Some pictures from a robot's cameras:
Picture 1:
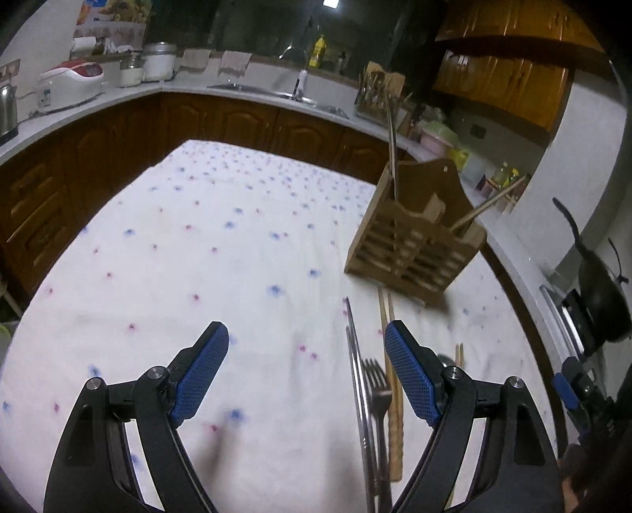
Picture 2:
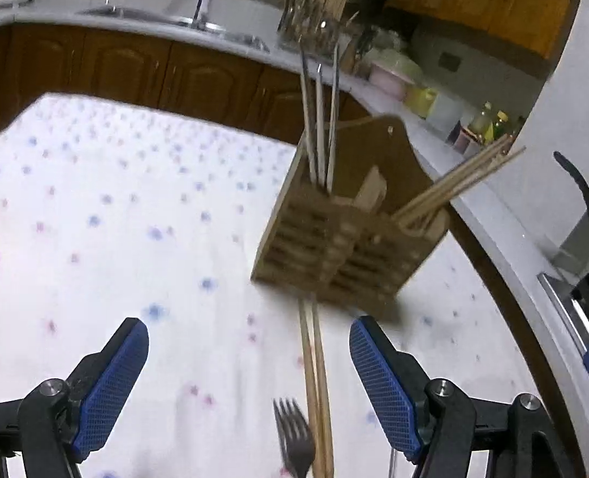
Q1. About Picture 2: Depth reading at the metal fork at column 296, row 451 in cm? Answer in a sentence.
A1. From where the picture was taken, the metal fork at column 296, row 451 is about 20.4 cm away.

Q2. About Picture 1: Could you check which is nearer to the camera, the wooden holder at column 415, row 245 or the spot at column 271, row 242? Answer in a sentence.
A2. Between the wooden holder at column 415, row 245 and the spot at column 271, row 242, the lens is nearest to the wooden holder at column 415, row 245.

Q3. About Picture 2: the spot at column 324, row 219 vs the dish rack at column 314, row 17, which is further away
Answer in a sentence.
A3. Out of the spot at column 324, row 219 and the dish rack at column 314, row 17, the one further from the camera is the dish rack at column 314, row 17.

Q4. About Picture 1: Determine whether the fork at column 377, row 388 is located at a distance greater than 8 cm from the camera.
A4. Yes.

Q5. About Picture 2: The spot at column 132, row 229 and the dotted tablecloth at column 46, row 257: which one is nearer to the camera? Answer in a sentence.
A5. Of the spot at column 132, row 229 and the dotted tablecloth at column 46, row 257, nearest the camera position is the dotted tablecloth at column 46, row 257.

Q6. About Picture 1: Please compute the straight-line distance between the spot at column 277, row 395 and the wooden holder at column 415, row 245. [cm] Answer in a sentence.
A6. The direct distance between the spot at column 277, row 395 and the wooden holder at column 415, row 245 works out to 21.6 cm.

